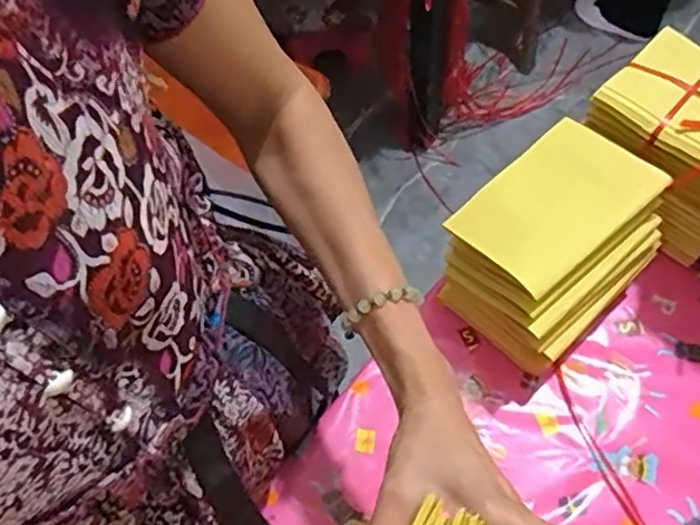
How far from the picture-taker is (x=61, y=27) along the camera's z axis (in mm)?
225

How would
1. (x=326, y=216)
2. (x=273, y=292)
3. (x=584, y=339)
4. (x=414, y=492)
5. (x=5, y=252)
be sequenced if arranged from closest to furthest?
(x=5, y=252), (x=414, y=492), (x=326, y=216), (x=273, y=292), (x=584, y=339)

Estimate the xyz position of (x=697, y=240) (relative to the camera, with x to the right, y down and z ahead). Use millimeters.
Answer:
(332, -22, 623)

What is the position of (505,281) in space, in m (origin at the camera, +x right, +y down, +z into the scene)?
(0.129, 0.016, 0.541)

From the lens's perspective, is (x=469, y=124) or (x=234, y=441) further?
(x=469, y=124)

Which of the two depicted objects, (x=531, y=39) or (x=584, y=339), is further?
(x=531, y=39)

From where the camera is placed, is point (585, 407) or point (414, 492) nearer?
point (414, 492)

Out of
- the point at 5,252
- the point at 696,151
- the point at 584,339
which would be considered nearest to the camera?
the point at 5,252

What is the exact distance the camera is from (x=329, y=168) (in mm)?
416

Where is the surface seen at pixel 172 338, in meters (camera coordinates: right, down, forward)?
(-0.087, 0.037, 0.324)

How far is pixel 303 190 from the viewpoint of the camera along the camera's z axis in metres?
0.42

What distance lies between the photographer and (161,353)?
32.3 centimetres

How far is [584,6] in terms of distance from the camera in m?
1.74

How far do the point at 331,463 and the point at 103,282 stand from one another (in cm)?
39.8

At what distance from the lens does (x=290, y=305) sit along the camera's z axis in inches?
20.35

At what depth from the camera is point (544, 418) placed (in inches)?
24.15

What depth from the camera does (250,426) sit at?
1.515 feet

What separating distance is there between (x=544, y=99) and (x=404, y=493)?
4.742 feet

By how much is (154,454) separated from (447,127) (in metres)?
1.41

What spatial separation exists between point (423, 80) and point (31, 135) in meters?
1.37

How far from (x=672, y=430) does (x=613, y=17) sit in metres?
1.44

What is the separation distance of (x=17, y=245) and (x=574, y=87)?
160.2 centimetres

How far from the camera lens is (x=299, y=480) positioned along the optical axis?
23.50 inches
